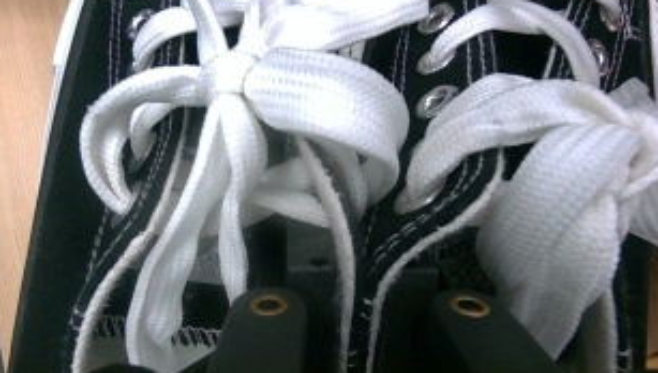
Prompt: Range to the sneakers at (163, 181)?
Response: 10.2 centimeters.

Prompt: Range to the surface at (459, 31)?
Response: 10.7 centimeters.

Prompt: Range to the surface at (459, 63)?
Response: 10.9 centimeters.

